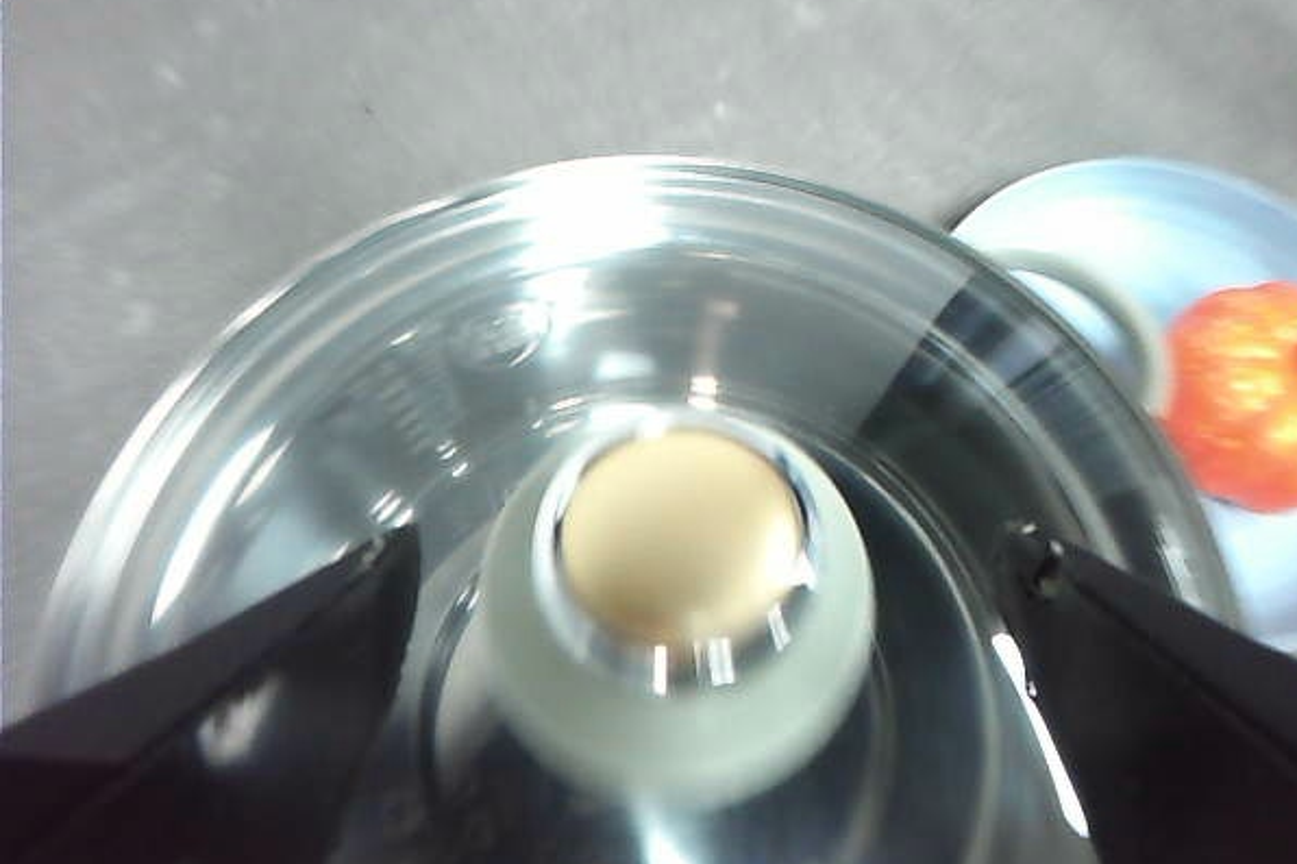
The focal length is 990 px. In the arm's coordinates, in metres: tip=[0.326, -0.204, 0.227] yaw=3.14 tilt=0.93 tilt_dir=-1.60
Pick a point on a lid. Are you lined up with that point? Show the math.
Lid: pixel (708, 425)
Spot straight below the gripper: (708, 601)
Gap right in the image ~ 0.001 m
Gap up in the image ~ 0.030 m
Image right, in the arm's axes = (cos(yaw), sin(yaw)) = (cos(3.14), sin(3.14)) = (-1.000, 0.002)
Image up, in the arm's axes = (-sin(yaw), cos(yaw)) = (-0.002, -1.000)
Move = gap right * image right + gap up * image up = 0.001 * (-1.000, 0.002) + 0.030 * (-0.002, -1.000) = (-0.001, -0.030) m
Target = tip + move = (0.326, -0.204) + (-0.001, -0.030) = (0.325, -0.234) m
Length of the move = sqrt((-0.001)**2 + (-0.030)**2) = 0.030 m
Lined up (within 0.02 m)? 0.030 >= 0.02, so no
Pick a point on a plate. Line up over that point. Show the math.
Plate: pixel (1178, 231)
Spot straight below the gripper: (708, 601)
Gap right in the image ~ 0.208 m
Gap up in the image ~ 0.222 m
Image right, in the arm's axes = (cos(yaw), sin(yaw)) = (cos(3.14), sin(3.14)) = (-1.000, 0.002)
Image up, in the arm's axes = (-sin(yaw), cos(yaw)) = (-0.002, -1.000)
Move = gap right * image right + gap up * image up = 0.208 * (-1.000, 0.002) + 0.222 * (-0.002, -1.000) = (-0.208, -0.222) m
Target = tip + move = (0.326, -0.204) + (-0.208, -0.222) = (0.118, -0.426) m
Length of the move = sqrt((-0.208)**2 + (-0.222)**2) = 0.304 m
Lined up already (within 0.02 m)? 0.304 >= 0.02, so no
